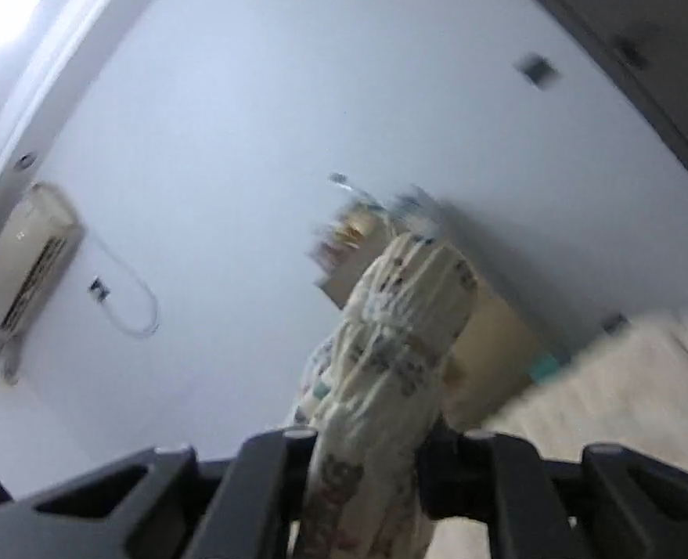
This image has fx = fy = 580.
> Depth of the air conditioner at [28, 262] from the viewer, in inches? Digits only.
99
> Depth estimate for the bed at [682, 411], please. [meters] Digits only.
0.56
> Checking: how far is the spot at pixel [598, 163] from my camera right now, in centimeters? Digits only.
178
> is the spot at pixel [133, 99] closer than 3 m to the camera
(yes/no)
yes
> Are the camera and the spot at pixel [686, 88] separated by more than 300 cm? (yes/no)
no
